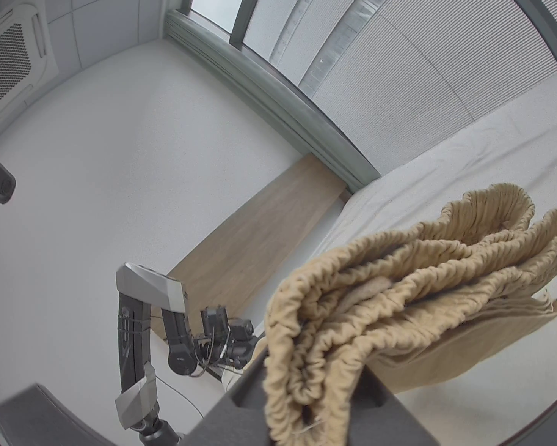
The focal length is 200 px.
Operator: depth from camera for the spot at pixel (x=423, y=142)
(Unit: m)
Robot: 0.941 m or so.
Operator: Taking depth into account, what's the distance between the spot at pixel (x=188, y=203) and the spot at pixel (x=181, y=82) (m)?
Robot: I get 1.067 m.
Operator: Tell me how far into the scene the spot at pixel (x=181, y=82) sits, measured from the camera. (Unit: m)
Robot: The camera is 1.321 m from the spot at pixel (x=181, y=82).
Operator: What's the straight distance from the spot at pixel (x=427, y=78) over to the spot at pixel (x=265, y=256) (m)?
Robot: The distance is about 1.326 m.
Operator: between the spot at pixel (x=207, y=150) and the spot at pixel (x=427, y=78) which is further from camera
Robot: The spot at pixel (x=207, y=150) lies farther out.
